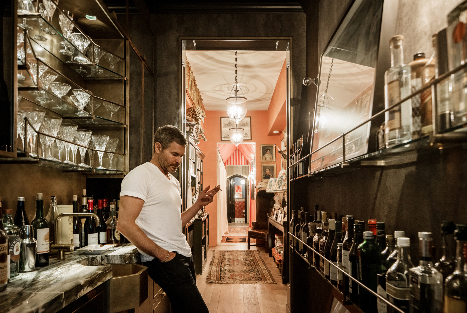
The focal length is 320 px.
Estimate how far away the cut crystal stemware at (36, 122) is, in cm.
172.5
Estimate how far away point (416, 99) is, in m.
1.045
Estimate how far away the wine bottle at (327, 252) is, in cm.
192.4
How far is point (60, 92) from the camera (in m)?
2.080
